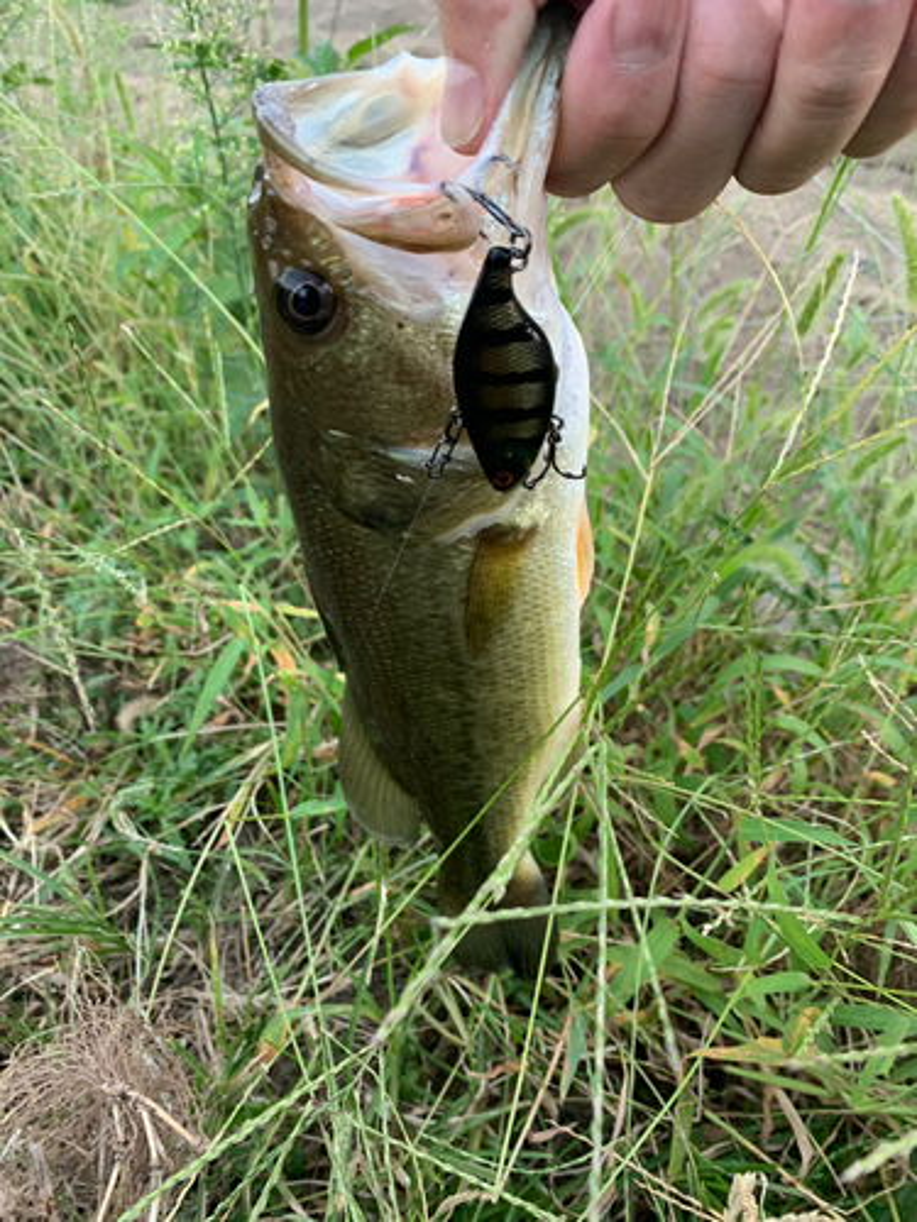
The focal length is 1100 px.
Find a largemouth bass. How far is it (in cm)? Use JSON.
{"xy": [375, 431], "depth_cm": 25.6}
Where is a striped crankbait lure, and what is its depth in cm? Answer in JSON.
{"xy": [502, 372], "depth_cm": 22.2}
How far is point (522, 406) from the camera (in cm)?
22.7
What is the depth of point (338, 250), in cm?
24.2
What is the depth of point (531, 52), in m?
0.233
